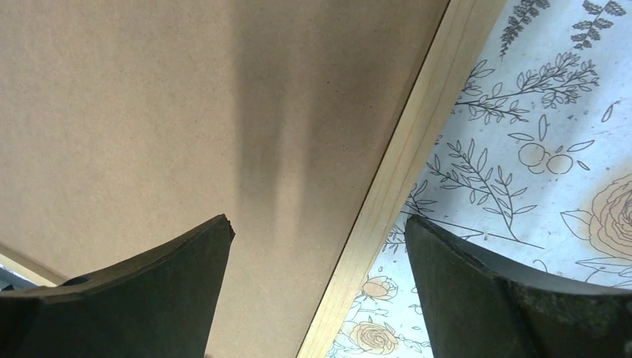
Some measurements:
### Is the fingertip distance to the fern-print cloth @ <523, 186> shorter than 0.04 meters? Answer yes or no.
no

